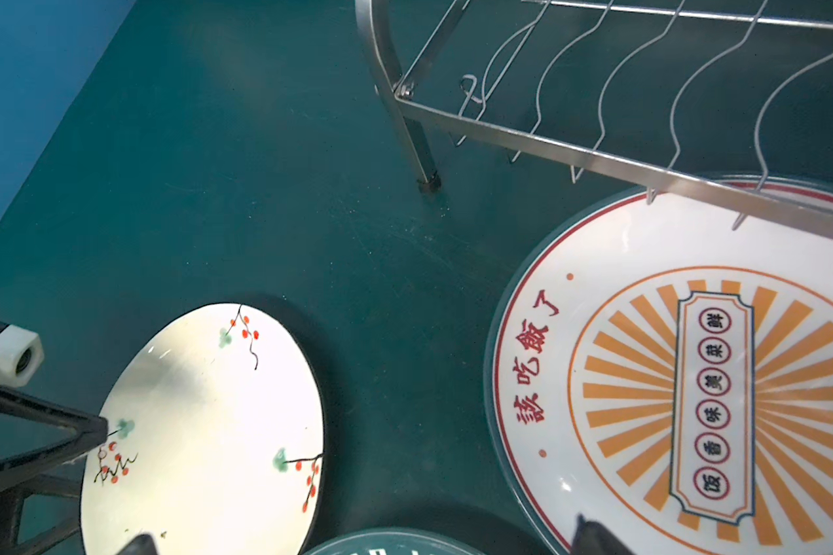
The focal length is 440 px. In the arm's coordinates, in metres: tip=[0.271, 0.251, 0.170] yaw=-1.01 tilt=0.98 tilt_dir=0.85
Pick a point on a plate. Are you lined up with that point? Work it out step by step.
Plate: at (203, 472)
Spot straight below the gripper: (471, 538)
Offset right in the picture: about -0.172 m
Offset up in the picture: about 0.038 m
Picture right, in the arm's axes = (cos(yaw), sin(yaw)) = (cos(-1.01), sin(-1.01)) = (0.532, -0.847)
Picture up, in the arm's axes = (-sin(yaw), cos(yaw)) = (0.847, 0.532)
Move = offset right * picture right + offset up * picture up = -0.172 * (0.532, -0.847) + 0.038 * (0.847, 0.532) = (-0.059, 0.166) m
Target = tip + move = (0.271, 0.251) + (-0.059, 0.166) = (0.212, 0.417) m
Distance to move = sqrt((-0.059)^2 + 0.166^2) = 0.176 m
Lined up (within 0.02 m)? 0.176 >= 0.02, so no
